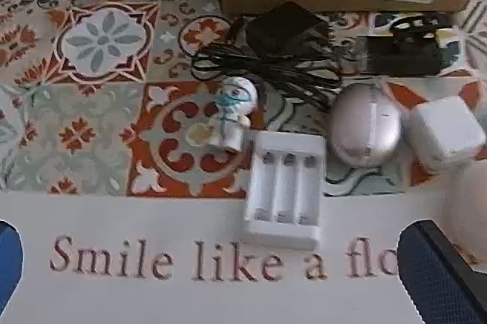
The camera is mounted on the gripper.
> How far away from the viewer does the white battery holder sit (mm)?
284
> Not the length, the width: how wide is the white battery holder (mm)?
48
